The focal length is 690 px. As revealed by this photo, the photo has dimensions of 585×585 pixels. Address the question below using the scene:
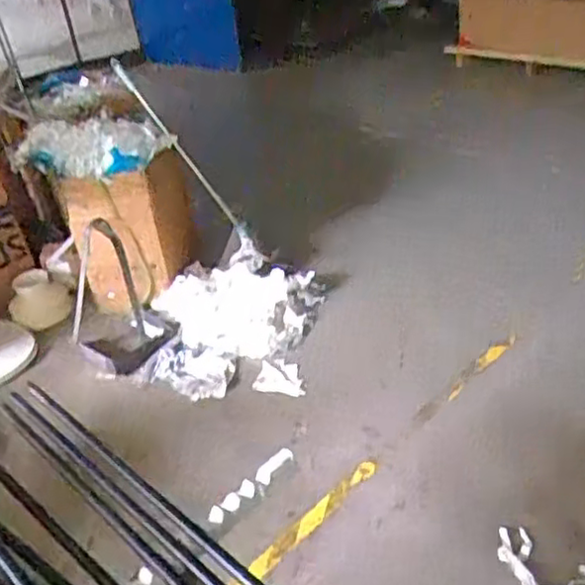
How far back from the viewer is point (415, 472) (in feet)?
5.551

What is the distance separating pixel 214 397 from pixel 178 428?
15.1cm

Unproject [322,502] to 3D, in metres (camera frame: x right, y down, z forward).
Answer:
(0.070, 0.489, 1.606)

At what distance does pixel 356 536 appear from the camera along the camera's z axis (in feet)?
5.106

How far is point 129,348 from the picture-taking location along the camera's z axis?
2206mm

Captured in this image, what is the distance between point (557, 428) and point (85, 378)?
1376 mm

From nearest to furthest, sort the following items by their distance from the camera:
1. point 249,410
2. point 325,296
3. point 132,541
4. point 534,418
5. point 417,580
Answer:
point 132,541
point 417,580
point 534,418
point 249,410
point 325,296

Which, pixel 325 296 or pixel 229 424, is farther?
pixel 325 296

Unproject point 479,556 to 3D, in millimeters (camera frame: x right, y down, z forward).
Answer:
(425, 600, 1548)

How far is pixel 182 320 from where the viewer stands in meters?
2.273

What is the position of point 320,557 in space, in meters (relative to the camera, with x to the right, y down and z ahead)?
(0.061, 0.576, 1.500)

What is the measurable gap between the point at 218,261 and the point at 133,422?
0.624 metres

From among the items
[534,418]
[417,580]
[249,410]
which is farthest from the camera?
[249,410]

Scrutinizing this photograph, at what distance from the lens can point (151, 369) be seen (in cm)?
212.7

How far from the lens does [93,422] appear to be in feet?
6.981

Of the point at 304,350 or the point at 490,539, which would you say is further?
the point at 304,350

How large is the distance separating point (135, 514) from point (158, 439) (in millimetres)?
1206

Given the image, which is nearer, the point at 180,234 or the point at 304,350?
the point at 304,350

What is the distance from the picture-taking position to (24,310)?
243.9cm

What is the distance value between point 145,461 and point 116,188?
858mm

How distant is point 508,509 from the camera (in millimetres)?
1644

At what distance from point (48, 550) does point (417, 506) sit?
3.230 feet

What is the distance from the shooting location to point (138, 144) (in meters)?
2.271
